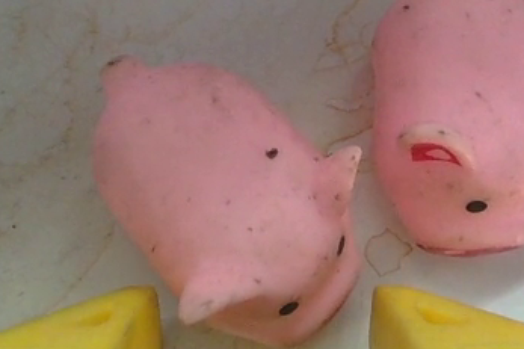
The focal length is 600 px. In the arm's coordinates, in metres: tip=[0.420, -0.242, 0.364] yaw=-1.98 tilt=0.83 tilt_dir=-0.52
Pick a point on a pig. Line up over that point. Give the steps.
Pig: pixel (225, 204)
Where the gripper would land: (265, 317)
Error right in the picture ~ -0.008 m
Error up in the picture ~ 0.014 m
Picture right, in the arm's axes = (cos(yaw), sin(yaw)) = (cos(-1.98), sin(-1.98)) = (-0.398, -0.917)
Picture up, in the arm's axes = (-sin(yaw), cos(yaw)) = (0.917, -0.398)
Move = error right * picture right + error up * picture up = -0.008 * (-0.398, -0.917) + 0.014 * (0.917, -0.398) = (0.016, 0.002) m
New position = tip + move = (0.420, -0.242) + (0.016, 0.002) = (0.436, -0.240) m
Distance to move = sqrt(0.016**2 + 0.002**2) = 0.016 m
Lined up already (within 0.02 m)? 0.016 < 0.02, so yes
